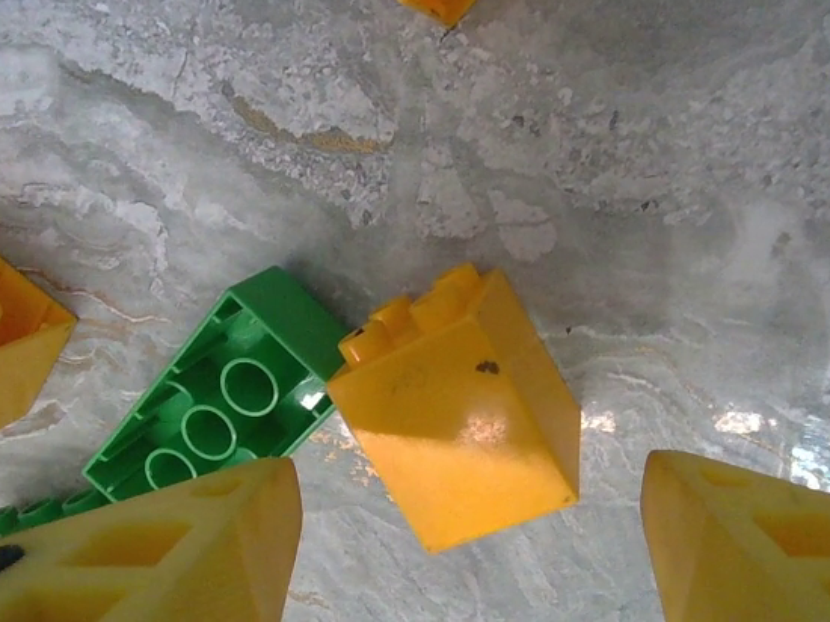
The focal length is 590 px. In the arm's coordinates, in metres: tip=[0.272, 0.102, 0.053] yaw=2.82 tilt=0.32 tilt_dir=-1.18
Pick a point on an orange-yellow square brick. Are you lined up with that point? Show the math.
Orange-yellow square brick: at (451, 394)
Where the gripper would land: (481, 456)
Error right in the picture ≈ -0.006 m
Error up in the picture ≈ 0.011 m
Picture right, in the arm's axes = (cos(yaw), sin(yaw)) = (cos(2.82), sin(2.82)) = (-0.949, 0.316)
Picture up, in the arm's axes = (-sin(yaw), cos(yaw)) = (-0.316, -0.949)
Move = error right × picture right + error up × picture up = -0.006 × (-0.949, 0.316) + 0.011 × (-0.316, -0.949) = (0.002, -0.012) m
New position = tip + move = (0.272, 0.102) + (0.002, -0.012) = (0.274, 0.090) m
Length of the move = √(0.002² + (-0.012)²) = 0.012 m
Lined up (within 0.02 m)? 0.012 < 0.02, so yes
